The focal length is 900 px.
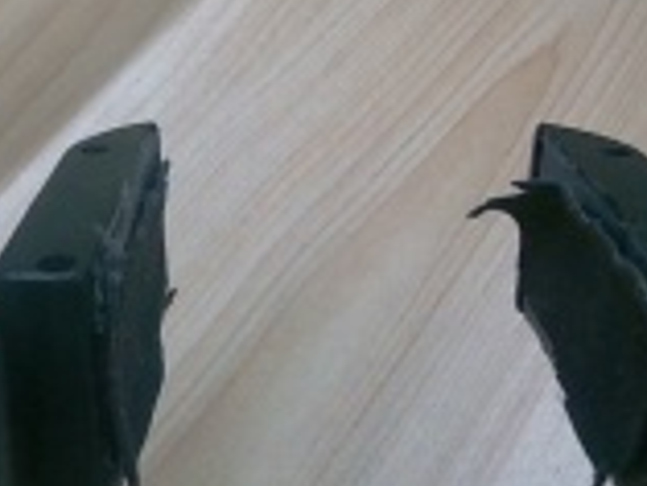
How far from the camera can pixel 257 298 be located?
0.610 feet

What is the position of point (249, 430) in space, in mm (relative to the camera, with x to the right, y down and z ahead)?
(-15, 36, 174)

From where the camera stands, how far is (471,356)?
0.189 meters

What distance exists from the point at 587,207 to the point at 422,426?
0.368 ft

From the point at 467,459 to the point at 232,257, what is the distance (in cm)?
6.3

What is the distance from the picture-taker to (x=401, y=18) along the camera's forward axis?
22.3cm

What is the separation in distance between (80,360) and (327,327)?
0.385 feet

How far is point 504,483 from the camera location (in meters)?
0.179

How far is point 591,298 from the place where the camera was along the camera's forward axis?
0.074 m

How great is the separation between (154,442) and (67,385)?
0.103 m

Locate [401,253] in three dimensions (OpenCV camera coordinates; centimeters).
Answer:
(1.7, 0.2, 19.6)

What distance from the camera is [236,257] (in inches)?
7.43

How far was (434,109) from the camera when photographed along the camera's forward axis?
0.214 meters

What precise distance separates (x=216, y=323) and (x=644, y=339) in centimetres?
12.5

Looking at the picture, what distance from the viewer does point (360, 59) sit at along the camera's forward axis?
0.216 meters

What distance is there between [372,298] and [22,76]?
0.303ft

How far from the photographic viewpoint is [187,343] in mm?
179

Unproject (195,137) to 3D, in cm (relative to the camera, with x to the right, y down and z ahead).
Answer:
(-2.9, -2.4, 19.9)
